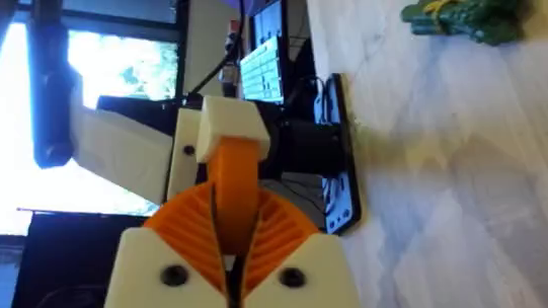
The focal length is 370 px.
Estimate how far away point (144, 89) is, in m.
2.745
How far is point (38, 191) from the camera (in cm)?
222.6
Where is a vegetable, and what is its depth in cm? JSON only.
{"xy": [468, 18], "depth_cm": 21.9}
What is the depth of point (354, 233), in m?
0.400
